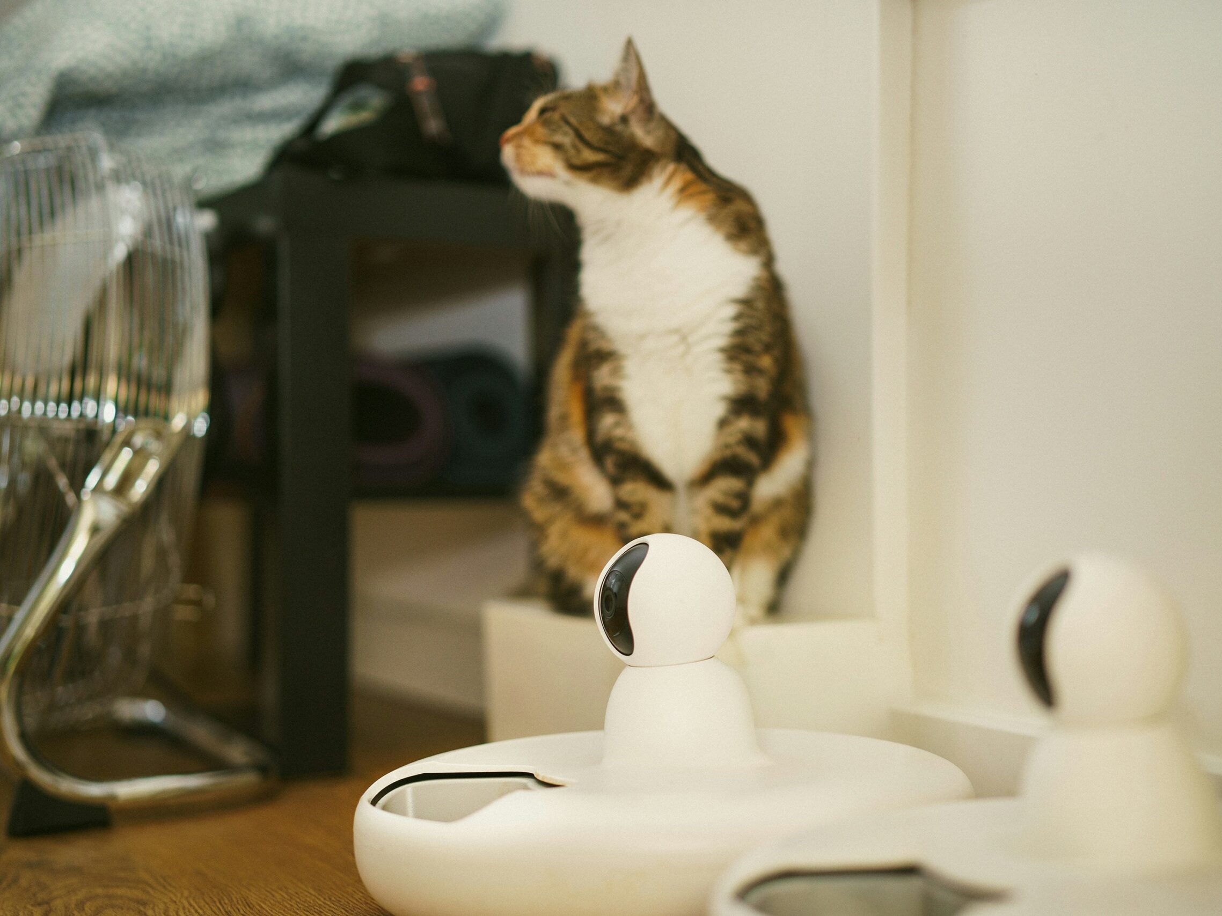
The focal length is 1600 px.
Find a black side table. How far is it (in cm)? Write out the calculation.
Pixel: (326, 410)
Opposite edges: (285, 772), (396, 179)
Size in the image = √((396 - 285)² + (772 - 179)²) = 603 px
True size ≈ 47.7 cm
Distance from the camera = focal length × true size / size in the image = 1600 × 47.7 / 603 = 126.6 cm
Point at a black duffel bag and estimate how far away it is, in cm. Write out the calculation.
Pixel: (421, 114)
Opposite edges: (272, 161), (555, 84)
Size in the image = √((555 - 272)² + (161 - 84)²) = 293 px
True size ≈ 24.9 cm
Distance from the camera = focal length × true size / size in the image = 1600 × 24.9 / 293 = 136.0 cm
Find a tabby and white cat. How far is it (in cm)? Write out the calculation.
Pixel: (663, 354)
Opposite edges: (626, 45), (737, 623)
Size in the image = √((737 - 626)² + (623 - 45)²) = 589 px
True size ≈ 40.3 cm
Distance from the camera = focal length × true size / size in the image = 1600 × 40.3 / 589 = 109.5 cm
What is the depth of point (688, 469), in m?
1.092
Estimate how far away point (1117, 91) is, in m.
0.958
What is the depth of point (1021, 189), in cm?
101.4
